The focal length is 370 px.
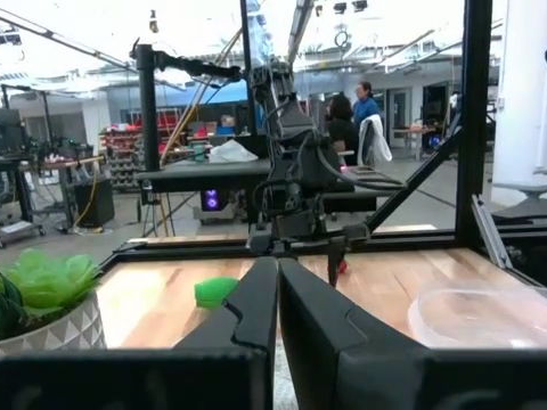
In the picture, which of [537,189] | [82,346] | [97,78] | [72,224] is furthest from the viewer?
[97,78]

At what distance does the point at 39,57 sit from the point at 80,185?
1836 mm

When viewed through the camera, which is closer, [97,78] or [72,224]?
[72,224]

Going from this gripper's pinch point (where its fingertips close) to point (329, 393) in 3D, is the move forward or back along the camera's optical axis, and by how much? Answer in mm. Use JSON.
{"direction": "back", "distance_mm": 48}

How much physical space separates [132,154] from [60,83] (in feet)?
4.751

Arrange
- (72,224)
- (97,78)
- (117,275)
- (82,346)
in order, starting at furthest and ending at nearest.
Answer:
(97,78)
(72,224)
(117,275)
(82,346)

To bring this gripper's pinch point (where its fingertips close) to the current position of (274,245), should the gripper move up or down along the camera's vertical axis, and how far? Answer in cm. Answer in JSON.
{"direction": "down", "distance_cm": 4.7}

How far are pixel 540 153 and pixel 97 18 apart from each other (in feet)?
15.488

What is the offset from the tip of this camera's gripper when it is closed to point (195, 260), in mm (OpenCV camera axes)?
(-167, 97, 657)

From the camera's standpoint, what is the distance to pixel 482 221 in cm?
74.1

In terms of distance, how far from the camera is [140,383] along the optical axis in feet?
0.112

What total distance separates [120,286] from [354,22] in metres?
4.583

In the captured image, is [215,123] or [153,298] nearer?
[153,298]

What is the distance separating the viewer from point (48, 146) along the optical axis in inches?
141.98

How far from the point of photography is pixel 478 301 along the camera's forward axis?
50.2 cm

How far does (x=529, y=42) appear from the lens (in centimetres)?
339.6

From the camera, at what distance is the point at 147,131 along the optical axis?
1101 millimetres

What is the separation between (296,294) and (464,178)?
30.85 inches

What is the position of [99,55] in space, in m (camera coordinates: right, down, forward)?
(-2.083, -1.793, 4.242)

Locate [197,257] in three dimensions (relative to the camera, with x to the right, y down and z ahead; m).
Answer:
(-0.163, 0.113, 0.775)

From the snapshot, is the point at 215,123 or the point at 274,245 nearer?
the point at 274,245

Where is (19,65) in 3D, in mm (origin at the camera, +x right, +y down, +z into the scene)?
(-2963, -1633, 4048)

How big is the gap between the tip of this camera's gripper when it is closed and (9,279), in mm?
278

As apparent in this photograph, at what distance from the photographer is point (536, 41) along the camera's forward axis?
3366 millimetres

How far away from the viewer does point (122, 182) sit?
12.891 feet

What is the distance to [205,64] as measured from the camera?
1196 mm

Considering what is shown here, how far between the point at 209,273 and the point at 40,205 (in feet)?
12.697
